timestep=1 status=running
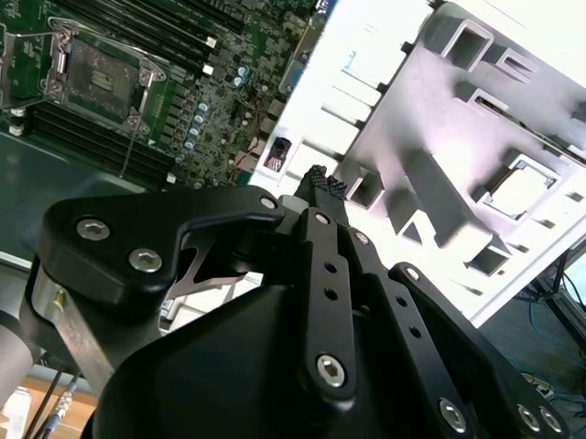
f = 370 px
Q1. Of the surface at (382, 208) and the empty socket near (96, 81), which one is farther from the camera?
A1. I'd go with the surface at (382, 208).

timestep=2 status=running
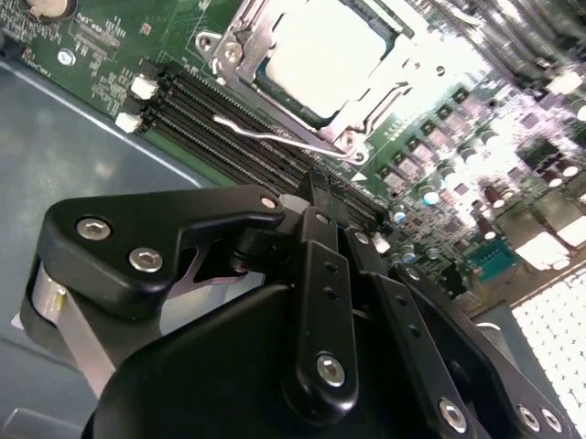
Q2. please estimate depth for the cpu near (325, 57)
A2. About 16.0 centimetres.

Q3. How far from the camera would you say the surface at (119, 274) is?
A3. Approximately 6.6 centimetres.

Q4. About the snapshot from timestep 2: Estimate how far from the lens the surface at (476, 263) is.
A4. Approximately 22.9 centimetres.

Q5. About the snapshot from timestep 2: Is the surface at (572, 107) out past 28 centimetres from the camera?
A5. No

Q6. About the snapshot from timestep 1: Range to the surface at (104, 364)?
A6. The camera is 6.5 centimetres from the surface at (104, 364).

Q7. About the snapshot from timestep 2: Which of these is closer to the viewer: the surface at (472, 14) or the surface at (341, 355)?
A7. the surface at (341, 355)

